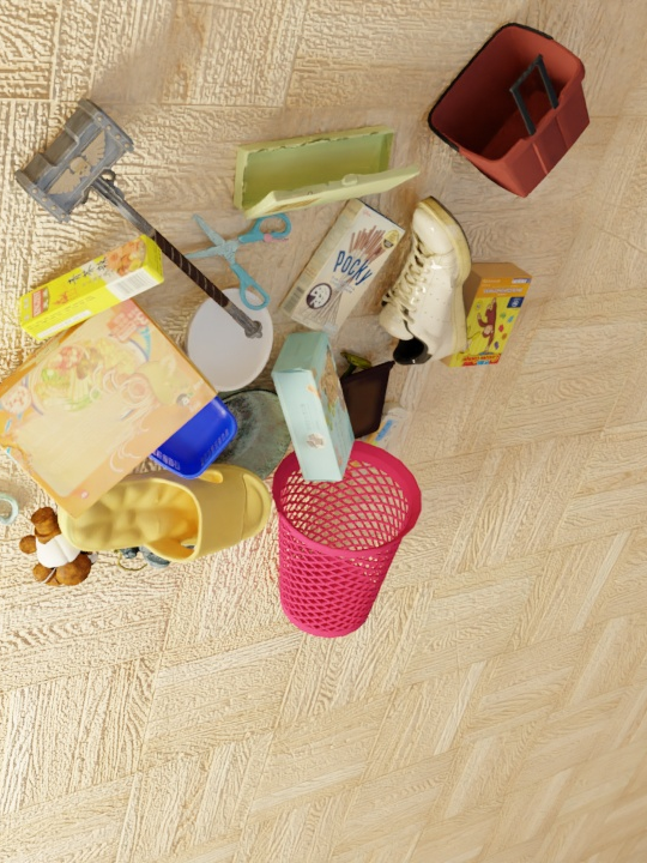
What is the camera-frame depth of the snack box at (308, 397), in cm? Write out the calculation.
Opposite edges: (294, 332), (332, 482)
Actual size across the line of sight ≈ 18.1 cm
Size in pixels = √((332 - 294)² + (482 - 332)²) = 155 px
Focal length ≈ 1100 px
Depth = focal length · actual size / size in pixels = 1100 · 18.1 / 155 = 128.5 cm
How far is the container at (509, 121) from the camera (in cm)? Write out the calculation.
Opposite edges: (566, 47), (471, 164)
Actual size across the line of sight ≈ 15.8 cm
Size in pixels = √((566 - 471)² + (164 - 47)²) = 151 px
Depth = focal length · actual size / size in pixels = 1100 · 15.8 / 151 = 115.1 cm
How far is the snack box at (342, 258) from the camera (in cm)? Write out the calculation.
Opposite edges: (379, 213), (304, 327)
Actual size across the line of sight ≈ 15.4 cm
Size in pixels = √((379 - 304)² + (327 - 213)²) = 136 px
Depth = focal length · actual size / size in pixels = 1100 · 15.4 / 136 = 124.6 cm
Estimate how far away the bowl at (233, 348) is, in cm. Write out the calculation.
Opposite edges: (228, 288), (227, 392)
Actual size across the line of sight ≈ 11.2 cm
Size in pixels = √((228 - 227)² + (392 - 288)²) = 104 px
Depth = focal length · actual size / size in pixels = 1100 · 11.2 / 104 = 118.5 cm
